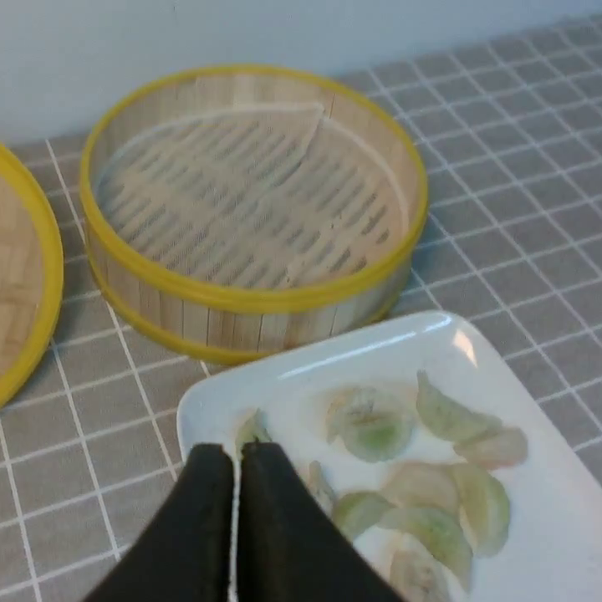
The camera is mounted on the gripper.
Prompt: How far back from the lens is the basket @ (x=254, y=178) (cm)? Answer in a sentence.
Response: Judging by eye, the basket @ (x=254, y=178) is 61.5 cm from the camera.

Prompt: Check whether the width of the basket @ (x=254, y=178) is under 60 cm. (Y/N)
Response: Y

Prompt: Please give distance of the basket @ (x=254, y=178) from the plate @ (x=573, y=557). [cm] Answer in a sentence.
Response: As the crow flies, the basket @ (x=254, y=178) to the plate @ (x=573, y=557) is 35.3 cm.

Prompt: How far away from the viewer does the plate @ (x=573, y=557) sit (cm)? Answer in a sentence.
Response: Relative to the camera, the plate @ (x=573, y=557) sits at a depth of 44.5 cm.

